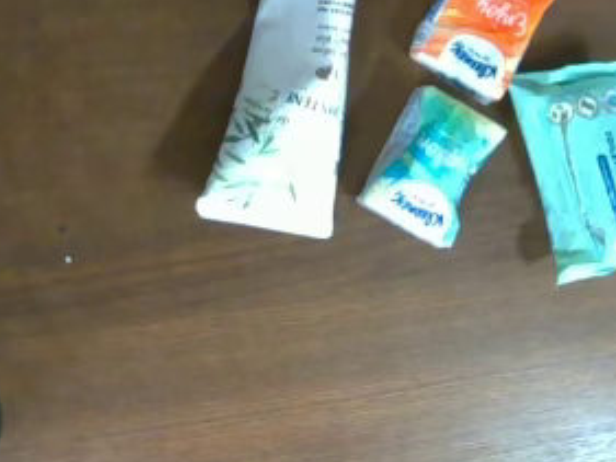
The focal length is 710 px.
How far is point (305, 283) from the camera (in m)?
0.383
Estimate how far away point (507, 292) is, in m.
0.407
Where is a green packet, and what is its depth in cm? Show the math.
Location: (582, 101)
Opposite edges: (578, 66), (613, 273)
Apparent size = √((613 - 578)² + (273 - 66)²) = 210 px
Real size ≈ 11.6 cm
Depth = focal length × real size / apparent size = 710 × 11.6 / 210 = 39.2 cm
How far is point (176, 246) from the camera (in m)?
0.369
